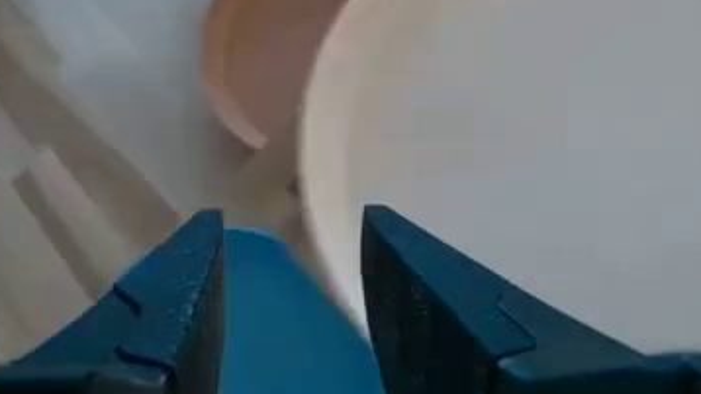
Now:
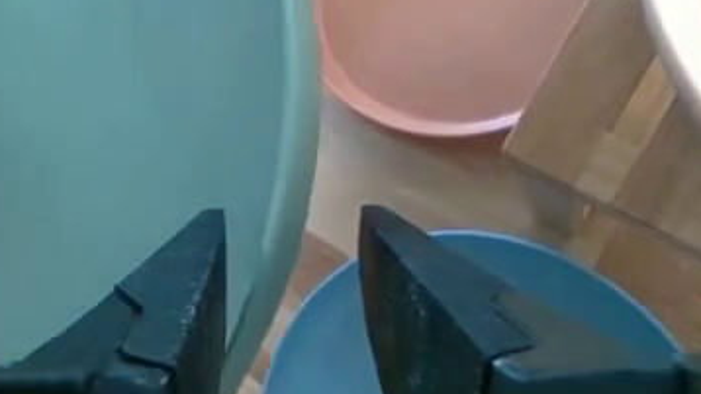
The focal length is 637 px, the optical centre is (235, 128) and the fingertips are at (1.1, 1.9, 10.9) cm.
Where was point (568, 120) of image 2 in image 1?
[272, 170]
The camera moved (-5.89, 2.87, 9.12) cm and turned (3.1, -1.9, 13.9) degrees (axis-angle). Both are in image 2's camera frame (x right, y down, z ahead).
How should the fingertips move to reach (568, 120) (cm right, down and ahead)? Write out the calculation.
Same point in image 1: (272, 170)
Lens distortion: small
Corrected for the turn = (272, 170) rotated by (-3.1, 1.9, -13.9) degrees = (307, 192)
Parallax in x = 307 − 568 = -261 px
Pixels from centre = 307 − 235 = 72 px
Depth = (focal length × move right − pixels from centre × move ahead) / parallax = (637 × (-5.89) − 72 × 9.12) / (-261) = (-3751.93 − 656.64) / (-261) = -4408.57 / (-261) = 16.9 cm
Right of the camera = (x − centre x) × depth / focal length = (568 − 235) × 16.9 / 637 = 8.8 cm
Down from the camera = (y − centre y) × depth / focal length = (120 − 128) × 16.9 / 637 = -0.2 cm
From the fingertips = (right, down, depth) − fingertips = (8.8, -0.2, 16.9) − (1.1, 1.9, 10.9) = (7.7, -2.1, 6.0) cm
If I closed now, would that point be between the fingertips? no
